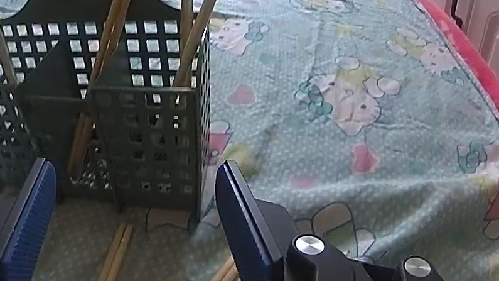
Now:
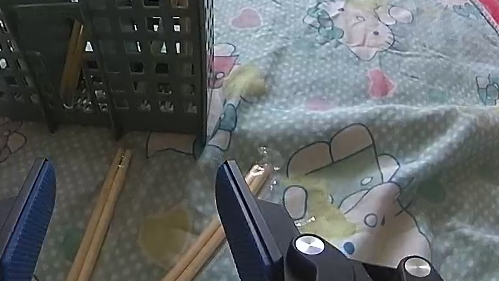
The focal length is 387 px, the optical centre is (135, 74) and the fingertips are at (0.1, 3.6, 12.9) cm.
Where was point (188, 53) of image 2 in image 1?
[185, 145]
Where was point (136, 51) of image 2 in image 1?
[138, 142]
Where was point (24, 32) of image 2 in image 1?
[35, 118]
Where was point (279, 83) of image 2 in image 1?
[268, 161]
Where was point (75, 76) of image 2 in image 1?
[81, 158]
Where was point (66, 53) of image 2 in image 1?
[73, 137]
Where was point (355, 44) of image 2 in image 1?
[343, 120]
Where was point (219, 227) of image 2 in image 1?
out of view
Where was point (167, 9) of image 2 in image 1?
[167, 109]
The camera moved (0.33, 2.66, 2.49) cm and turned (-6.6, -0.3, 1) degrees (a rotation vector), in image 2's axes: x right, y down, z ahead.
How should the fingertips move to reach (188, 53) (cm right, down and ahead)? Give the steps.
Same point in image 1: (185, 145)
Lens distortion: small
Without the rotation = (185, 145) rotated by (6.6, 0.3, -1) degrees = (187, 99)
Disparity in y = 99 - 53 = 46 px
Pixels from centre = 99 - 74 = 25 px
Depth = (focal length * move down - pixels from centre * move ahead) / disparity = (387 * 2.66 - 25 * 2.49) / 46 = (1029.42 - 62.25) / 46 = 967.17 / 46 = 21.0 cm
Right of the camera = (x - centre x) * depth / focal length = (188 - 135) * 21.0 / 387 = 2.9 cm
Down from the camera = (y - centre y) * depth / focal length = (53 - 74) * 21.0 / 387 = -1.1 cm
From the fingertips = (right, down, depth) - fingertips = (2.9, -1.1, 21.0) - (0.1, 3.6, 12.9) = (2.8, -4.7, 8.1) cm
Is that point where the fingertips would close? no
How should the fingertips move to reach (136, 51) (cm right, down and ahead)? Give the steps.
Same point in image 1: (138, 142)
Lens distortion: small
Without the rotation = (138, 142) rotated by (6.6, 0.3, -1) degrees = (141, 97)
Disparity in y = 97 - 51 = 46 px
Pixels from centre = 97 - 74 = 23 px
Depth = (focal length * move down - pixels from centre * move ahead) / disparity = (387 * 2.66 - 23 * 2.49) / 46 = (1029.42 - 57.27) / 46 = 972.15 / 46 = 21.1 cm
Right of the camera = (x - centre x) * depth / focal length = (136 - 135) * 21.1 / 387 = 0.1 cm
Down from the camera = (y - centre y) * depth / focal length = (51 - 74) * 21.1 / 387 = -1.3 cm
From the fingertips = (right, down, depth) - fingertips = (0.1, -1.3, 21.1) - (0.1, 3.6, 12.9) = (0.0, -4.9, 8.2) cm
Is that point where the fingertips would close? no
